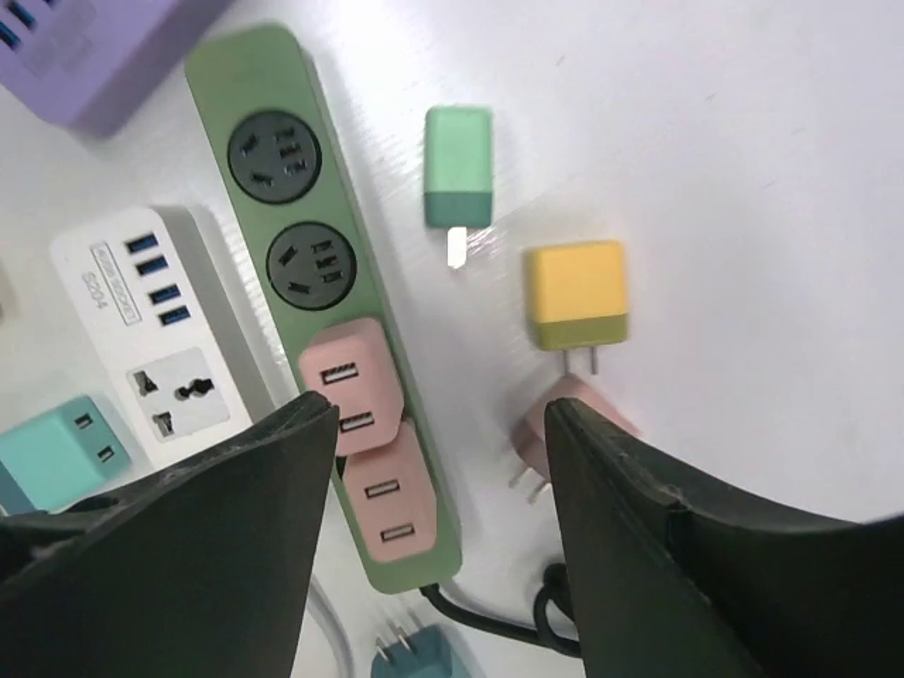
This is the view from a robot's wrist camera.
Does nudging the green power strip toward the left edge of the picture mean closing in on the yellow plug @ 575,293 sideways?
Answer: no
If a cursor moved straight across the picture from right to left, would it pass the green plug @ 458,165 before the green power strip?
Answer: yes
